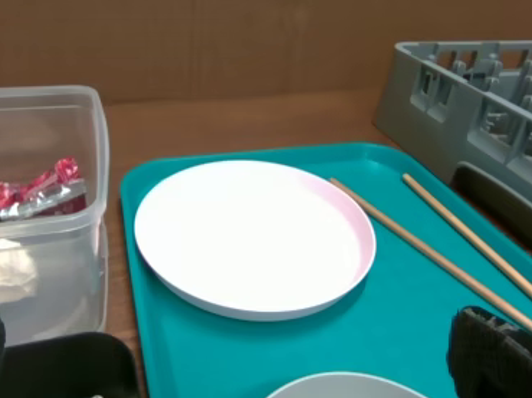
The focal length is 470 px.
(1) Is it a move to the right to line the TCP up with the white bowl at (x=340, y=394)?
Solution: Yes.
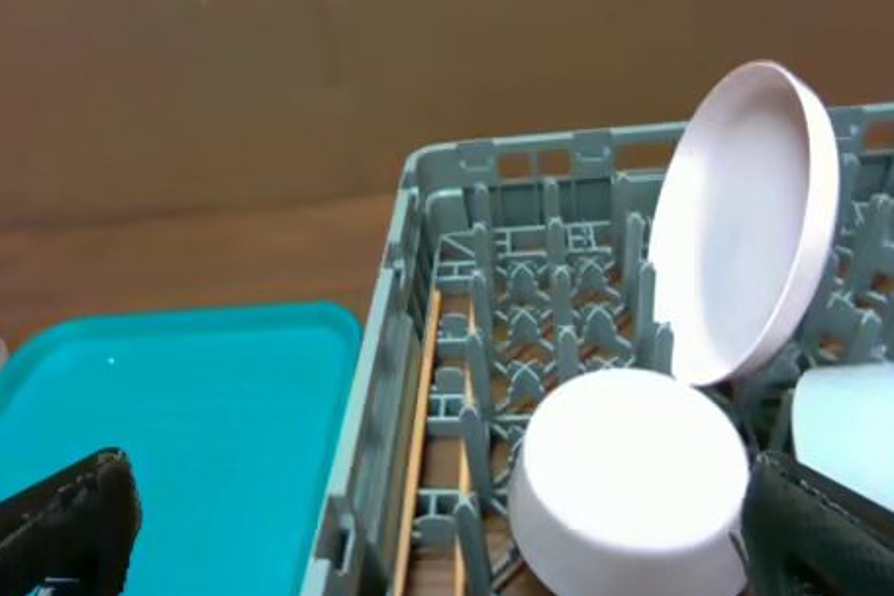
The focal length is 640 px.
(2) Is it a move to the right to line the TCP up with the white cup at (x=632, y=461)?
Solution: Yes.
